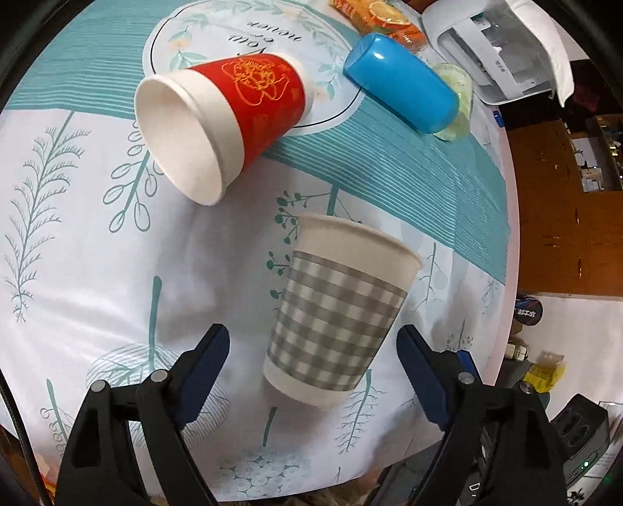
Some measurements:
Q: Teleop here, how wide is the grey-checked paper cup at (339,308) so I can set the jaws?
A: I'd say 5.4cm.
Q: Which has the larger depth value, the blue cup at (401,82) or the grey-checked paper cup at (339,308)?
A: the blue cup
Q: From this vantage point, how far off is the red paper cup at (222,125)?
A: Roughly 7.0cm.
